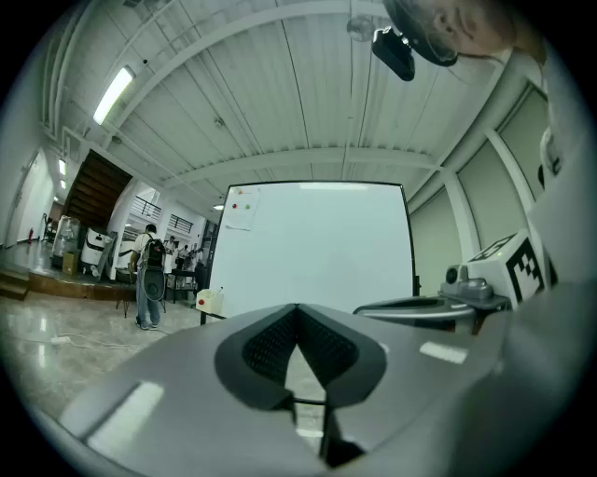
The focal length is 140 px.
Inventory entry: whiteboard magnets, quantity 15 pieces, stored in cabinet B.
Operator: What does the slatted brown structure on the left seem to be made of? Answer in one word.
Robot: Wood
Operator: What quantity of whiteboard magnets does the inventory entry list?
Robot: 15 pieces
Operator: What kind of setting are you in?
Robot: You are in a large indoor space with a high, white beamed ceiling.
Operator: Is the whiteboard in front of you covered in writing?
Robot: No, the whiteboard is mostly blank.
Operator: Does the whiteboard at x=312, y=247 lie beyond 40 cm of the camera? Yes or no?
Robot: yes
